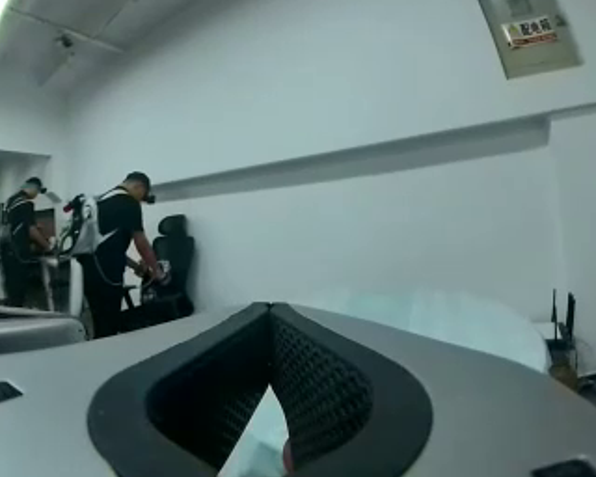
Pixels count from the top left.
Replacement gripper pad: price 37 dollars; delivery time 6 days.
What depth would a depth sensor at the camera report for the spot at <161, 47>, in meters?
1.97 m.
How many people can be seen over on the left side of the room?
Two people
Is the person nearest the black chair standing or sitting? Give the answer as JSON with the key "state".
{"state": "standing"}
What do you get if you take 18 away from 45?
Taking 18 away from 45 leaves 27.
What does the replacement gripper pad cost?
The replacement gripper pad costs 37 dollars.
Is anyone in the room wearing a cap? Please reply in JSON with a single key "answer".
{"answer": "yes"}
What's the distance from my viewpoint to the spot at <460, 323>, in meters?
0.85 m.
